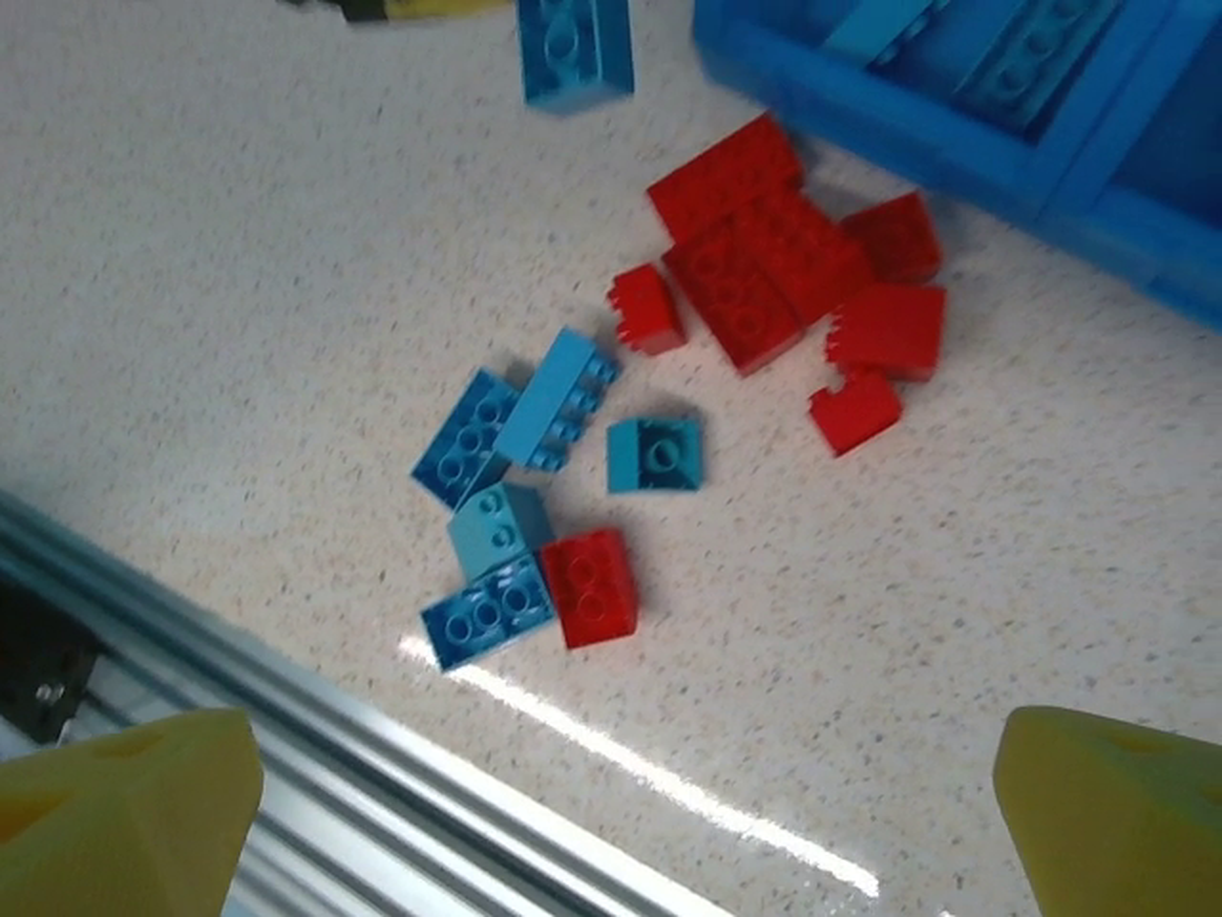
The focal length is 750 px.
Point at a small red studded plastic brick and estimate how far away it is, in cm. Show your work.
Position in the image: (587, 572)
Edges: (578, 536), (604, 640)
Size in pixels = √((604 − 578)² + (640 − 536)²) = 107 px
Real size ≈ 4.6 cm
Depth = focal length × real size / size in pixels = 750 × 4.6 / 107 = 32.2 cm
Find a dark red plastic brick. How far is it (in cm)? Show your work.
Position in the image: (753, 163)
Edges: (662, 216), (791, 146)
Size in pixels = √((791 − 662)² + (216 − 146)²) = 147 px
Real size ≈ 6.2 cm
Depth = focal length × real size / size in pixels = 750 × 6.2 / 147 = 31.6 cm
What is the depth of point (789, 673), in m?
0.319
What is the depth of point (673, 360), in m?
0.348
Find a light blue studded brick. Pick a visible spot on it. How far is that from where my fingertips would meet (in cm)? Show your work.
Where the fingertips would meet: pixel (624, 744), depth ≈ 9.3 cm
Light blue studded brick: pixel (566, 390), depth ≈ 32.9 cm
Ahead = object depth − fingertip depth = 32.9 − 9.3 = 23.6 cm
Right of the fingertips ≈ -2.2 cm
Down from the fingertips ≈ -6.8 cm
Distance = √(ahead² + right² + down²) = √(23.6² + (-2.2)² + (-6.8)²) = 24.7 cm
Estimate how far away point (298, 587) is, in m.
0.401
